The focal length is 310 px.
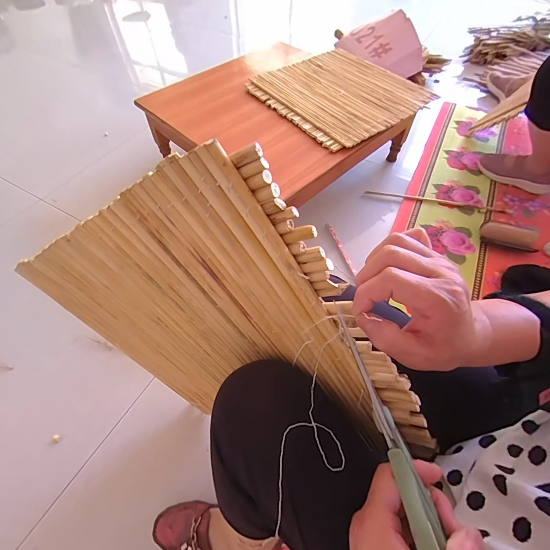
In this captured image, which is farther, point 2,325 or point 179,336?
point 2,325

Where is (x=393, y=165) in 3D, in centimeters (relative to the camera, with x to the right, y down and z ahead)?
(46.8, -43.1, 121.3)

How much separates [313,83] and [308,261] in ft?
3.318

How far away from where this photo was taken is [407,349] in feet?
0.716

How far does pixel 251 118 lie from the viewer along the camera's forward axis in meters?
0.928

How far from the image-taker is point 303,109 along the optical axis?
3.094 ft

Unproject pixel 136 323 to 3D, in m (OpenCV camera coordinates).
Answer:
(-0.202, 0.070, 0.449)

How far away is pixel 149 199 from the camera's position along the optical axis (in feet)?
0.788

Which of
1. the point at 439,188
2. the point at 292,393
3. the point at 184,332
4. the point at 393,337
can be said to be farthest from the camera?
the point at 439,188

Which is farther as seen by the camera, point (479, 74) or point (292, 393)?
point (479, 74)

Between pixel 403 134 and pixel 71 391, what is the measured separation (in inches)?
50.45

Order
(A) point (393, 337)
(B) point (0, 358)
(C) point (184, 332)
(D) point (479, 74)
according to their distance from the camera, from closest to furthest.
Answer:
(A) point (393, 337) < (C) point (184, 332) < (B) point (0, 358) < (D) point (479, 74)

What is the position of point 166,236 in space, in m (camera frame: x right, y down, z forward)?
(-0.095, -0.034, 0.267)

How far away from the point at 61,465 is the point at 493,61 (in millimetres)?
2370

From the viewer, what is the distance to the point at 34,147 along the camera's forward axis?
133.9cm

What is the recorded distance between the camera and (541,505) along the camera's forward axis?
0.222m

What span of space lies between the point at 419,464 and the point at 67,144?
170.5 cm

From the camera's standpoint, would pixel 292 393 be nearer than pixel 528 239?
Yes

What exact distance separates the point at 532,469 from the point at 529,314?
13.2 centimetres

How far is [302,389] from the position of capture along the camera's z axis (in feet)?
1.012

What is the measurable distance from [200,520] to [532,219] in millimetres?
1246

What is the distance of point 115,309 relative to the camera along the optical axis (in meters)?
0.444

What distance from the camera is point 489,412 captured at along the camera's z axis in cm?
45.8
